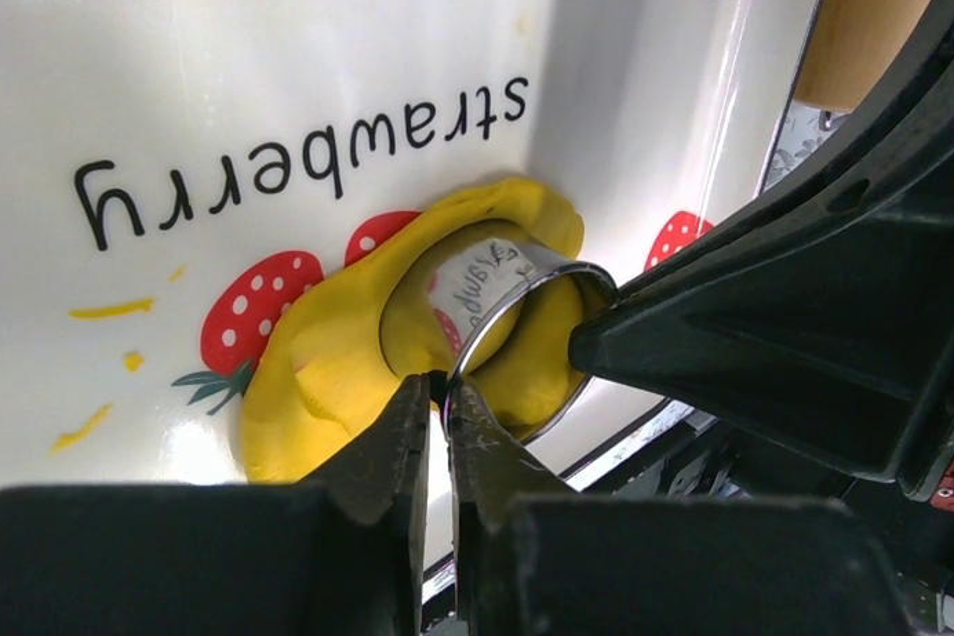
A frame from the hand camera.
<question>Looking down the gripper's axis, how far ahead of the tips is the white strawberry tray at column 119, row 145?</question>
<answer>Approx. 0.5 cm.</answer>
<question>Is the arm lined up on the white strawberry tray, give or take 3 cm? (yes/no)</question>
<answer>No</answer>
